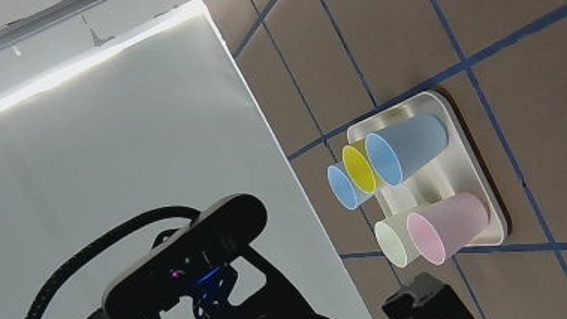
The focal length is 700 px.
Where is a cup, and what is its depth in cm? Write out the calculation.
Location: (443, 226)
Opposite edges: (416, 246), (476, 198)
Apparent span = sqrt((476 - 416)^2 + (246 - 198)^2) = 77 px
Physical span: about 9.7 cm
Distance = focal length * physical span / apparent span = 700 * 9.7 / 77 = 88.2 cm
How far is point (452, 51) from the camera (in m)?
0.797
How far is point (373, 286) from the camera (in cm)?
141.0
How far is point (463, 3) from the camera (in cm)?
74.0
